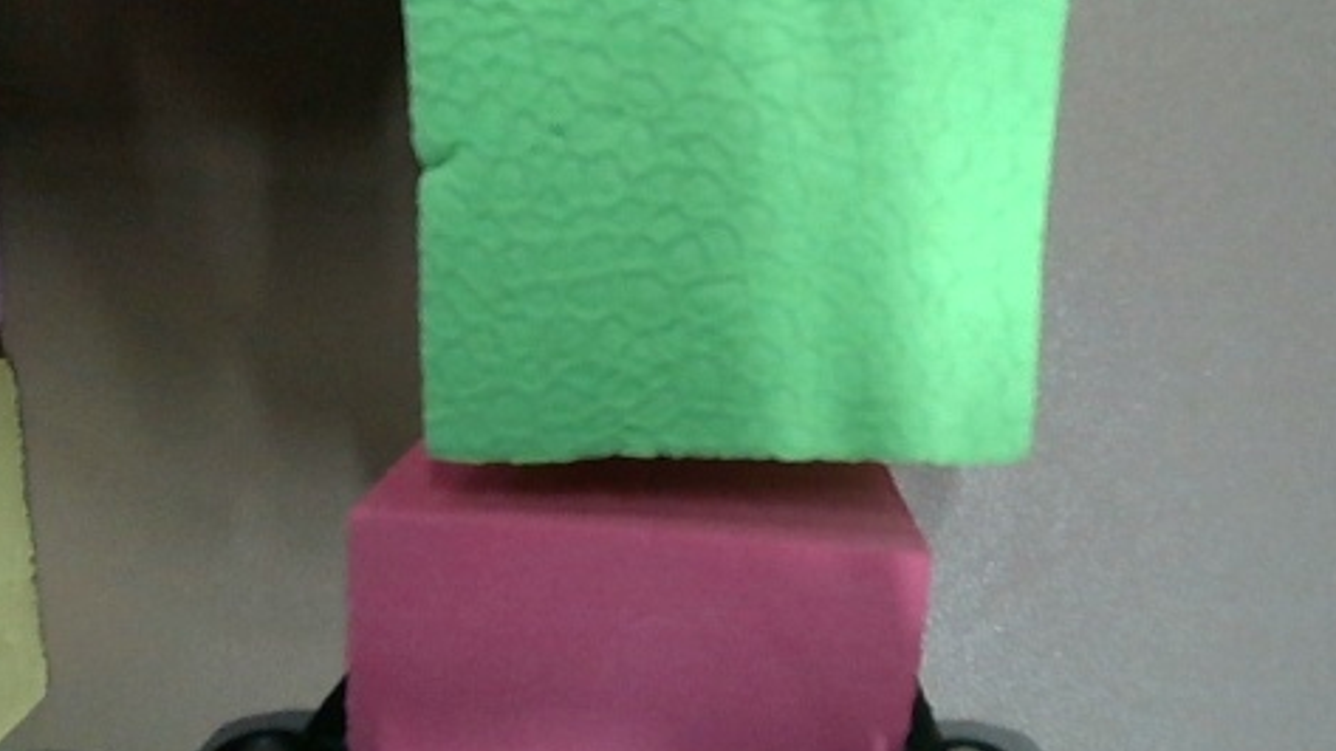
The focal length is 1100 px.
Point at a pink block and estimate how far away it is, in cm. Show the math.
Location: (636, 670)
Edge pixels: (350, 697), (909, 701)
Span in pixels = sqrt((909 - 350)**2 + (701 - 697)**2) = 559 px
Physical span ~ 5.8 cm
Distance = focal length * physical span / span in pixels = 1100 * 5.8 / 559 = 11.4 cm
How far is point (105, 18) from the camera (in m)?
0.155
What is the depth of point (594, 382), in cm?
10.3
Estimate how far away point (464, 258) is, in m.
0.101
